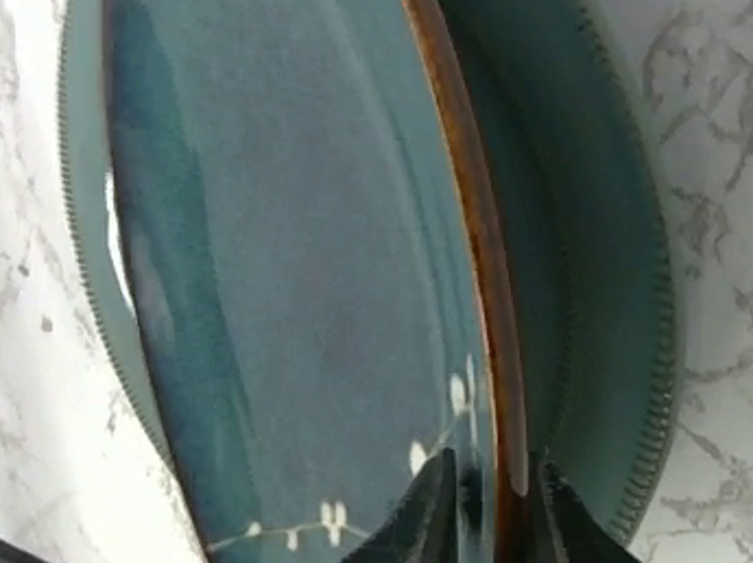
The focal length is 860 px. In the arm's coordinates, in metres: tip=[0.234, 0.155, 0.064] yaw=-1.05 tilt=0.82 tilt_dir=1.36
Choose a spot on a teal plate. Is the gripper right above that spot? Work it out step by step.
Teal plate: at (557, 114)
Going straight down, the gripper lands at: (616, 400)
Gap right in the picture ≈ -0.018 m
Gap up in the picture ≈ 0.057 m
Picture right, in the arm's axes = (cos(yaw), sin(yaw)) = (cos(-1.05), sin(-1.05)) = (0.498, -0.867)
Picture up, in the arm's axes = (-sin(yaw), cos(yaw)) = (0.867, 0.498)
Move = gap right × picture right + gap up × picture up = -0.018 × (0.498, -0.867) + 0.057 × (0.867, 0.498) = (0.040, 0.044) m
New position = tip + move = (0.234, 0.155) + (0.040, 0.044) = (0.274, 0.199) m
Length of the move = √(0.040² + 0.044²) = 0.059 m
Lined up (within 0.02 m)? 0.059 ≥ 0.02, so no
